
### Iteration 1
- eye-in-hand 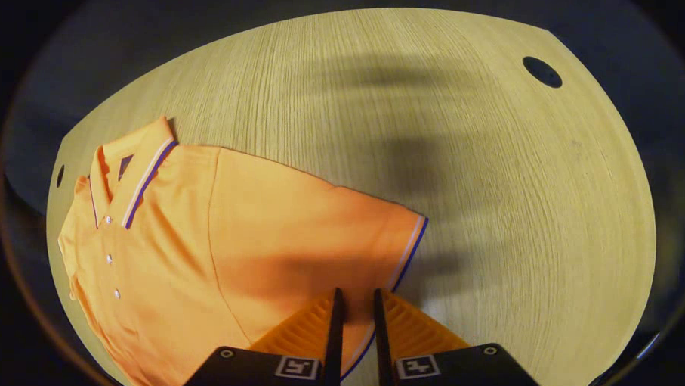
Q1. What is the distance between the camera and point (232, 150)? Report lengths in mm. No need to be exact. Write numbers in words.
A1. One hundred sixty-three millimetres.


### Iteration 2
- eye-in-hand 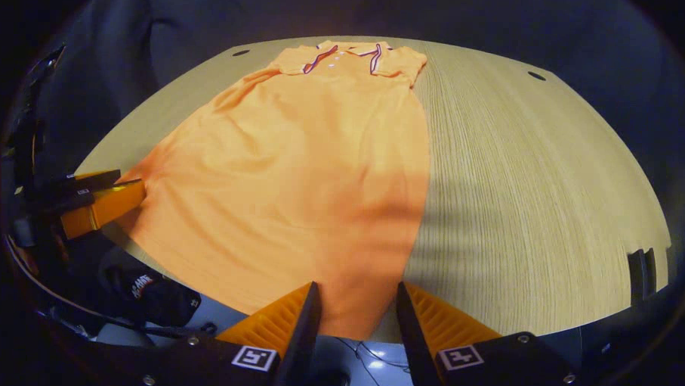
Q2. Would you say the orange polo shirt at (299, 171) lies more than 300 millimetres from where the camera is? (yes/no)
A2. No.

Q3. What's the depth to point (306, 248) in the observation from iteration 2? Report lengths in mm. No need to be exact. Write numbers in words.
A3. One hundred fifty-five millimetres.

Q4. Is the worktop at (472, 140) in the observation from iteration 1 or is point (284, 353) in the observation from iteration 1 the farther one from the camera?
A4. The worktop at (472, 140) in the observation from iteration 1.

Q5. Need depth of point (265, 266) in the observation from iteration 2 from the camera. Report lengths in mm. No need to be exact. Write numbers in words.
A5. One hundred forty-nine millimetres.

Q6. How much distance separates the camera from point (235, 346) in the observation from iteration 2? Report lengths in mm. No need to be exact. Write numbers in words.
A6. Sixty-four millimetres.

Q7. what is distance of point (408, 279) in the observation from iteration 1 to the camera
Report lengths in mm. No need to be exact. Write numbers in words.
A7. One hundred twenty-nine millimetres.

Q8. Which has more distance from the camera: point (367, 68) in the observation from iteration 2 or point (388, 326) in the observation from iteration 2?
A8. Point (367, 68) in the observation from iteration 2.

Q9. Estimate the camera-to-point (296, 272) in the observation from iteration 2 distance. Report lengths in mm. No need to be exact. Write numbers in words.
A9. One hundred forty-six millimetres.

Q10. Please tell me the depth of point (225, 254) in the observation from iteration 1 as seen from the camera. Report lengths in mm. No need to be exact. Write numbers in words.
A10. One hundred forty-four millimetres.

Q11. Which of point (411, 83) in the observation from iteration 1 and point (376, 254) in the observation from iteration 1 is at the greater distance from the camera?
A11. Point (411, 83) in the observation from iteration 1.

